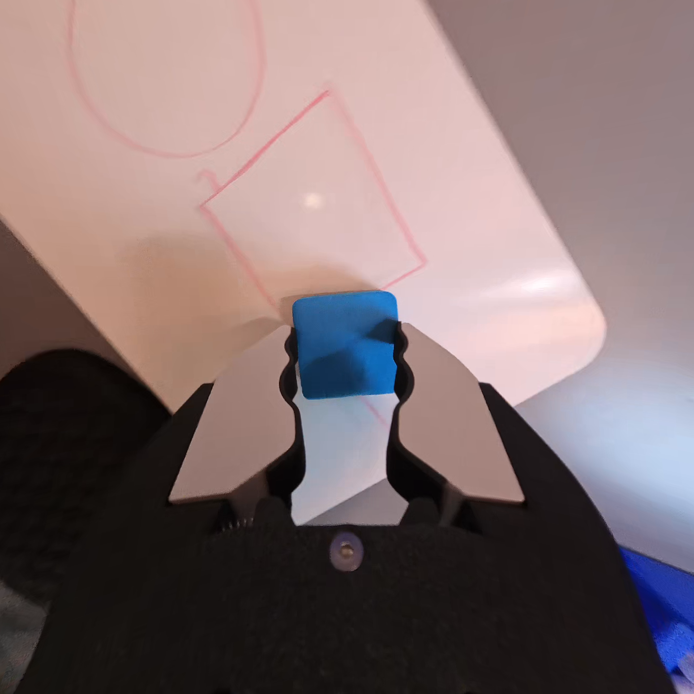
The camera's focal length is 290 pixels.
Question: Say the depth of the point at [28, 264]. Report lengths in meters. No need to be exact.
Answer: 0.17m

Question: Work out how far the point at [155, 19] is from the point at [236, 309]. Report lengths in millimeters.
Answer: 137mm

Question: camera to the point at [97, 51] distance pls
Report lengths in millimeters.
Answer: 140mm

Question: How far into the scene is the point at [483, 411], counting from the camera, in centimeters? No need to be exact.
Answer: 8cm

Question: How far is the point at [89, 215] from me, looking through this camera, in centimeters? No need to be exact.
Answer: 16cm

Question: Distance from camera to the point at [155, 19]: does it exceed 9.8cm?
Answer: yep

